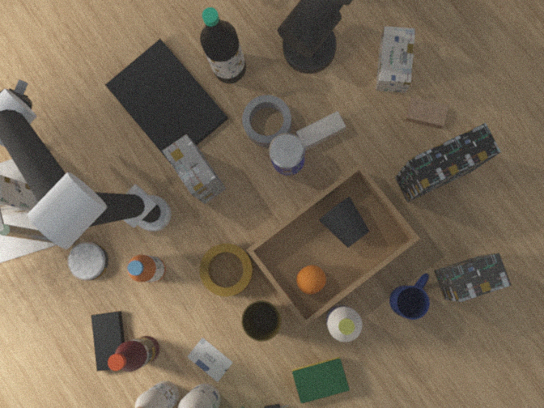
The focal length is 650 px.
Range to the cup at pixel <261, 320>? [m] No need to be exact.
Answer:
Approximately 1.4 m.
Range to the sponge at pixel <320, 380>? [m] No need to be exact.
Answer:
Approximately 1.4 m.
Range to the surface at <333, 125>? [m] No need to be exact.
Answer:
Approximately 1.4 m.
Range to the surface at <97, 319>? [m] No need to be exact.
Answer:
Approximately 1.4 m.
